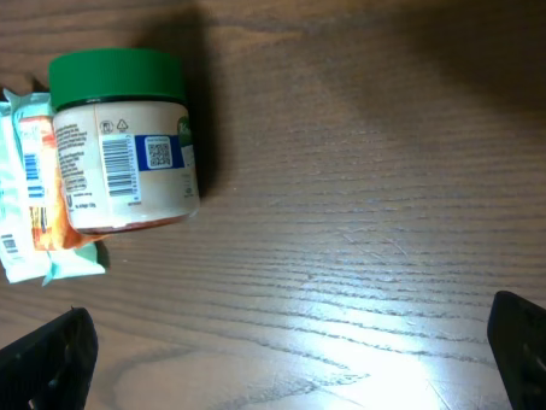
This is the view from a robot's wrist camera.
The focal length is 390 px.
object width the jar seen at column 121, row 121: 63mm.
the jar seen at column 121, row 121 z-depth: 180mm.
